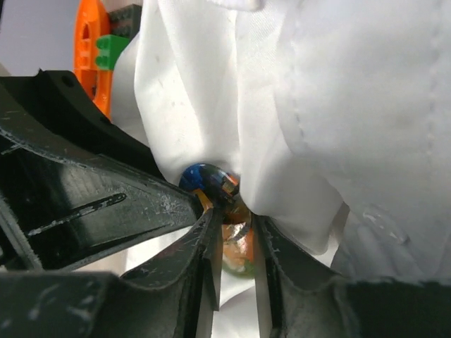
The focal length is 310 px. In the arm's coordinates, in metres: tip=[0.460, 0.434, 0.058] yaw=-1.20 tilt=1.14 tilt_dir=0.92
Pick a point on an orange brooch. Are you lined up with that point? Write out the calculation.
Orange brooch: pixel (237, 243)
Spot straight below the gripper: (235, 213)
Error right in the image ≈ 0.002 m
Error up in the image ≈ -0.015 m
Image right, in the arm's axes = (cos(yaw), sin(yaw)) = (cos(-1.20), sin(-1.20)) = (0.362, -0.932)
Image up, in the arm's axes = (-sin(yaw), cos(yaw)) = (0.932, 0.362)
Move = error right · image right + error up · image up = 0.002 · (0.362, -0.932) + (-0.015) · (0.932, 0.362) = (-0.013, -0.007) m
Goal = tip + move = (0.460, 0.434) + (-0.013, -0.007) = (0.447, 0.427) m
Distance to move = √((-0.013)² + (-0.007)²) = 0.015 m
Lined up (within 0.02 m)? 0.015 < 0.02, so yes
